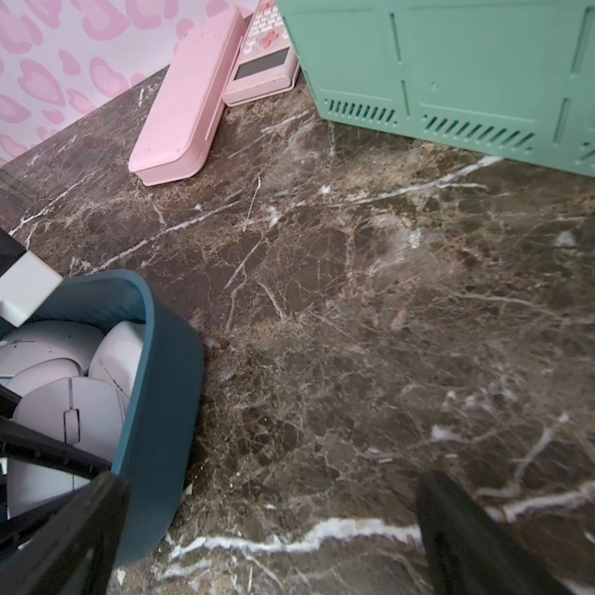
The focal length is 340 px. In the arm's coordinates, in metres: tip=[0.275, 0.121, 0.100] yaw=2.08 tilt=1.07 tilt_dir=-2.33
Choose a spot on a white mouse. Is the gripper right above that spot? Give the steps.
White mouse: pixel (75, 408)
Going straight down, the gripper lands at: (356, 503)
Offset right in the picture ≈ -0.131 m
Offset up in the picture ≈ 0.040 m
Picture right, in the arm's axes = (cos(yaw), sin(yaw)) = (cos(2.08), sin(2.08)) = (-0.487, 0.873)
Picture up, in the arm's axes = (-sin(yaw), cos(yaw)) = (-0.873, -0.487)
Move = offset right × picture right + offset up × picture up = -0.131 × (-0.487, 0.873) + 0.040 × (-0.873, -0.487) = (0.029, -0.134) m
New position = tip + move = (0.275, 0.121) + (0.029, -0.134) = (0.304, -0.013) m
Distance to move = √(0.029² + (-0.134)²) = 0.137 m
Lined up (within 0.02 m)? 0.137 ≥ 0.02, so no
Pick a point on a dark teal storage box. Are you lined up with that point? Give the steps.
Dark teal storage box: pixel (102, 299)
Going straight down, the gripper lands at: (356, 503)
Offset right in the picture ≈ -0.157 m
Offset up in the picture ≈ 0.120 m
Picture right, in the arm's axes = (cos(yaw), sin(yaw)) = (cos(2.08), sin(2.08)) = (-0.487, 0.873)
Picture up, in the arm's axes = (-sin(yaw), cos(yaw)) = (-0.873, -0.487)
Move = offset right × picture right + offset up × picture up = -0.157 × (-0.487, 0.873) + 0.120 × (-0.873, -0.487) = (-0.028, -0.196) m
New position = tip + move = (0.275, 0.121) + (-0.028, -0.196) = (0.247, -0.075) m
Distance to move = √((-0.028)² + (-0.196)²) = 0.198 m
Lined up (within 0.02 m)? 0.198 ≥ 0.02, so no
